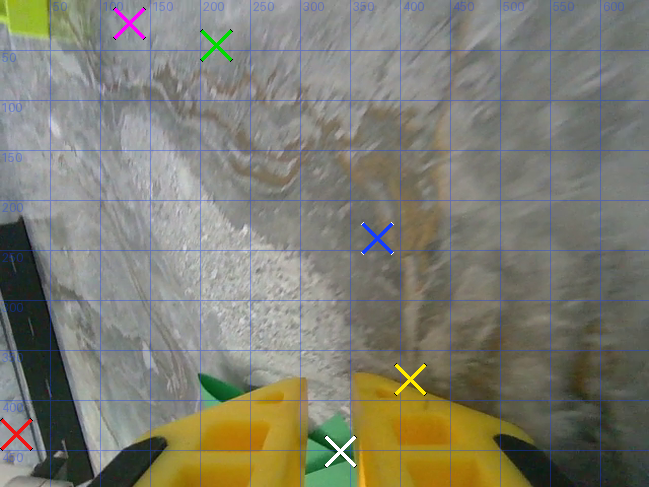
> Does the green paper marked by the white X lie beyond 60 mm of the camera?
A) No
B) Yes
B)
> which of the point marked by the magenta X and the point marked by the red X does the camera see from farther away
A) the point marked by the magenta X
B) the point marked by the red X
B)
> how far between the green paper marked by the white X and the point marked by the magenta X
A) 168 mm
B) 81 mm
A)
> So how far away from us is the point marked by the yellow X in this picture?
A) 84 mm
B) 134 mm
A)
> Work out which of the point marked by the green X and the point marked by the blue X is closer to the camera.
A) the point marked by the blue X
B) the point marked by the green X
A)
